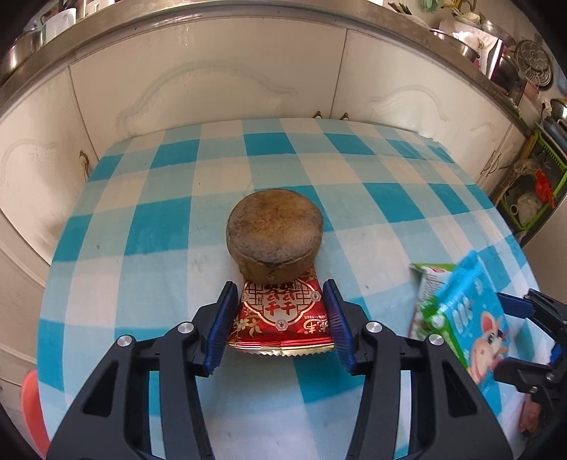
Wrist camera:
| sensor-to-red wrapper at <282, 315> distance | 10.0 centimeters |
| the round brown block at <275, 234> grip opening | 5.1 centimeters |
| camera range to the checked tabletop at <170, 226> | 15.8 centimeters |
